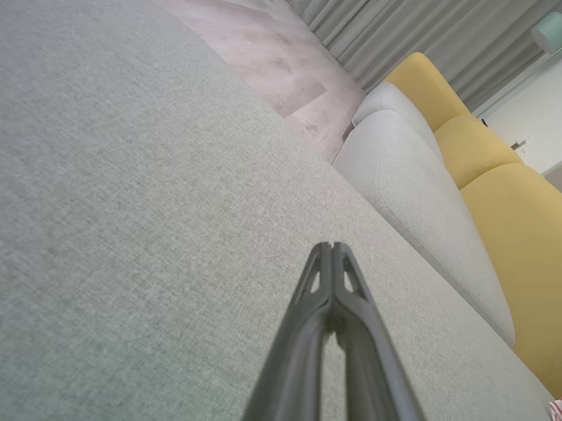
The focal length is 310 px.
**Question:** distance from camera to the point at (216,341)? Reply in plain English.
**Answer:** The range from the camera to the point at (216,341) is 15.0 cm.

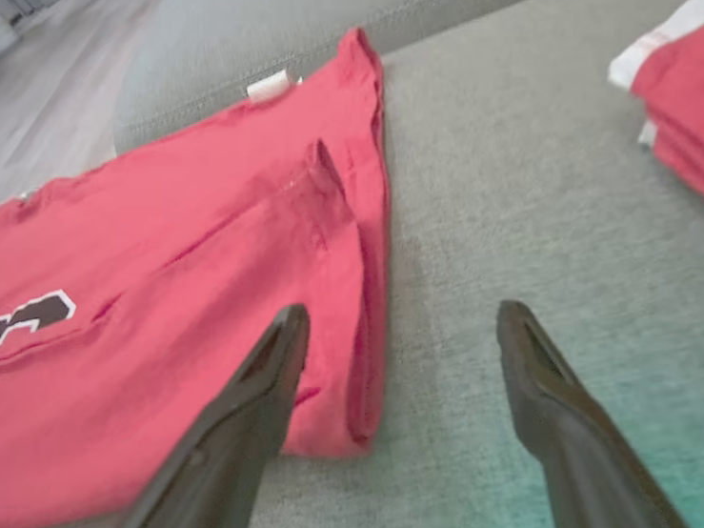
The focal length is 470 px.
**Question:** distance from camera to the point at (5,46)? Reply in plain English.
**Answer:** The range from the camera to the point at (5,46) is 272.1 cm.

